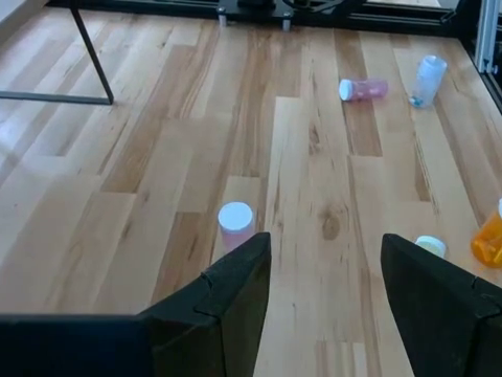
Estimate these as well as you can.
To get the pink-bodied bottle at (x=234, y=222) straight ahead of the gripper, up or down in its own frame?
down
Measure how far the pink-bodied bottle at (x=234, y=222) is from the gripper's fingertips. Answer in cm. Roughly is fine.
16
